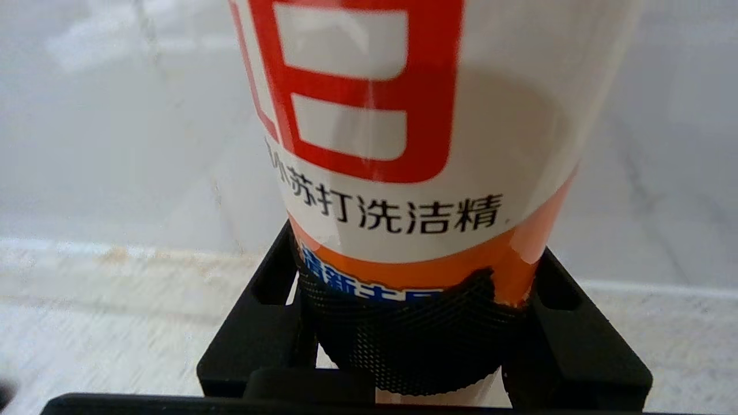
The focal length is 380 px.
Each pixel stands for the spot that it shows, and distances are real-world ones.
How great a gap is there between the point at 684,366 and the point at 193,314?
0.934ft

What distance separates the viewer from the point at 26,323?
0.804 ft

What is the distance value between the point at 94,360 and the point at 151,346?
3.2cm

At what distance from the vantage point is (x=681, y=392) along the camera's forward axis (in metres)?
0.188

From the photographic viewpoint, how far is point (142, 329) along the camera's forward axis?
0.777 ft

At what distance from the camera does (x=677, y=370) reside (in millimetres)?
195

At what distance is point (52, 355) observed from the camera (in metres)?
0.225

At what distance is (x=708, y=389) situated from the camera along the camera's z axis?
0.617 feet

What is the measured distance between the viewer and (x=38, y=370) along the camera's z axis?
0.714 feet

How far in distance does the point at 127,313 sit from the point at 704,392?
335 millimetres

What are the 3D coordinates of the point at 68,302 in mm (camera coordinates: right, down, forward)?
(-209, 62, 256)

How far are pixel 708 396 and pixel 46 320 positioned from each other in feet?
1.270

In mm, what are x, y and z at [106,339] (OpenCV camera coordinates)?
(-166, 80, 233)

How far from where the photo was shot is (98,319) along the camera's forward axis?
0.802 feet

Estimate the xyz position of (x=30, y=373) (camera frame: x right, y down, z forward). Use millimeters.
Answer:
(-199, 94, 217)

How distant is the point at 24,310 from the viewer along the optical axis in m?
0.254
